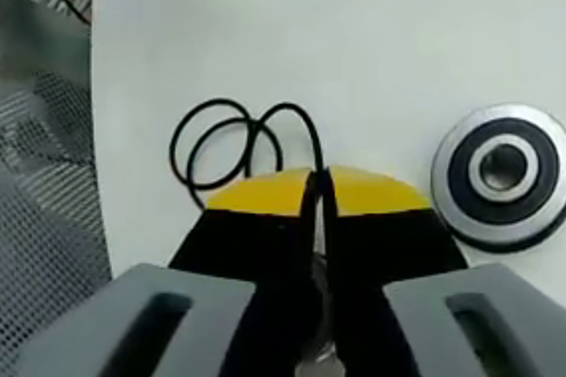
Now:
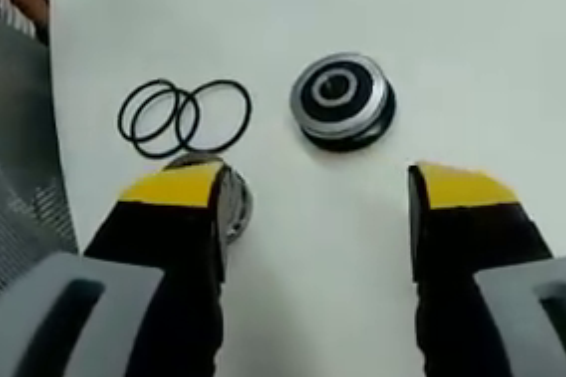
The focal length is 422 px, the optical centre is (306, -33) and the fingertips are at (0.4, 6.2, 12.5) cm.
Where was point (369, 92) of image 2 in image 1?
[554, 180]
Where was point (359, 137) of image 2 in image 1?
[531, 241]
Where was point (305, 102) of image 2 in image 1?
[455, 185]
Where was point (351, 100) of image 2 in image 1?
[527, 194]
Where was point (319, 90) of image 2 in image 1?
[479, 171]
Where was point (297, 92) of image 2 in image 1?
[443, 165]
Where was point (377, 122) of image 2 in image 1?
[556, 221]
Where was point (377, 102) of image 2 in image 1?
[564, 196]
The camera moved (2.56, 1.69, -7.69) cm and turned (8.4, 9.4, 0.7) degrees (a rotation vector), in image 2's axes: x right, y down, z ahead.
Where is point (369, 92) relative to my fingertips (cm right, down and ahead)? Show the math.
In image 1: (554, 180)
Lens distortion: too large to triangulate
Depth by eye ≈ 16.3 cm
Right of the camera ≈ 2.5 cm
Down from the camera ≈ 5.0 cm
From the fingertips = (right, down, depth) - fingertips = (2.5, 5.0, 16.3) - (0.4, 6.2, 12.5) = (2.1, -1.2, 3.8) cm
Between the fingers? no
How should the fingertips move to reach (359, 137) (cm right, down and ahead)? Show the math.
In image 1: (531, 241)
Lens distortion: too large to triangulate
Depth by eye ≈ 15.8 cm
Right of the camera ≈ 2.1 cm
Down from the camera ≈ 6.7 cm
From the fingertips = (right, down, depth) - fingertips = (2.1, 6.7, 15.8) - (0.4, 6.2, 12.5) = (1.7, 0.5, 3.3) cm
Between the fingers? no
